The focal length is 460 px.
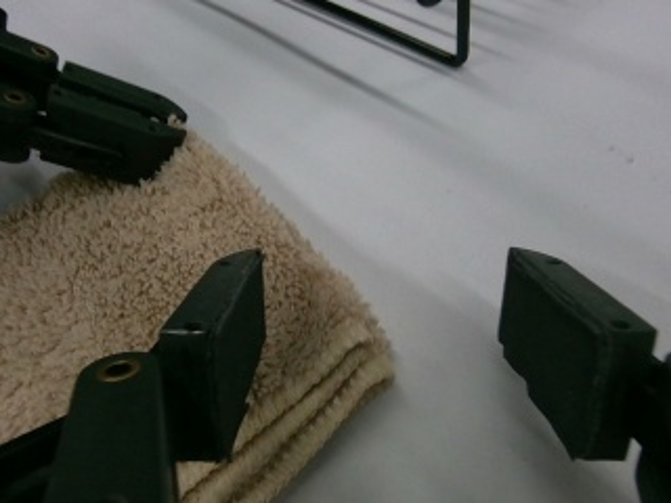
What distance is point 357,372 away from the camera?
0.10 meters

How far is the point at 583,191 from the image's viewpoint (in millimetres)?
134

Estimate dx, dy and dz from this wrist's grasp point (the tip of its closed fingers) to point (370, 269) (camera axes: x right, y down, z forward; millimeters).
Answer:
(-1, -3, 24)

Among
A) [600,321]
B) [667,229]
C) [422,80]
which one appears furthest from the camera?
[422,80]

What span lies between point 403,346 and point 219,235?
0.192 ft

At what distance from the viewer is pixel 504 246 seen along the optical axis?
5.16 inches

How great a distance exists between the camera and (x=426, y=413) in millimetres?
114

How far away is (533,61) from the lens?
163 millimetres

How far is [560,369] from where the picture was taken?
7.6 centimetres

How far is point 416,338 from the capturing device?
0.12 meters

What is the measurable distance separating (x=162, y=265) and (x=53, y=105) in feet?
0.20

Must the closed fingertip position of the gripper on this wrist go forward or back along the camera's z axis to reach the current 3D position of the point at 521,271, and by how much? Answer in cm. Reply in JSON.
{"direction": "back", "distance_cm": 2.3}

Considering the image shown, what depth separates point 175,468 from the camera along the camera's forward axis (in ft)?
0.18

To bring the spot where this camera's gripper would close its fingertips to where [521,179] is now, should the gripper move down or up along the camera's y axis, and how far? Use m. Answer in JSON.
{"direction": "up", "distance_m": 0.031}

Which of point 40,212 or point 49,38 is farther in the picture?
point 49,38

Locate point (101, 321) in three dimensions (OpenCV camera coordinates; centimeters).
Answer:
(-5.8, 1.8, 11.4)

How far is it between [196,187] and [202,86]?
7.4cm

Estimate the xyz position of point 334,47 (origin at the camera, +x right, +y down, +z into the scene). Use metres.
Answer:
(0.000, -0.085, 0.189)

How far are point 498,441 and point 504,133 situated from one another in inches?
3.80

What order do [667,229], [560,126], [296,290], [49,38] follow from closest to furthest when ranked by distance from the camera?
[296,290]
[667,229]
[560,126]
[49,38]

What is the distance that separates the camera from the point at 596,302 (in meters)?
0.07

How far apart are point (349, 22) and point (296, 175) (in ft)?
0.27

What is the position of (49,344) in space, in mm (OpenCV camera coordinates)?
(-71, 23, 113)

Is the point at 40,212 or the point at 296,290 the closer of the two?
the point at 296,290

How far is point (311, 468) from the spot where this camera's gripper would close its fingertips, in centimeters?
4.9

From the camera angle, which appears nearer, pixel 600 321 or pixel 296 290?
pixel 600 321

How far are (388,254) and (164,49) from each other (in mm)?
155
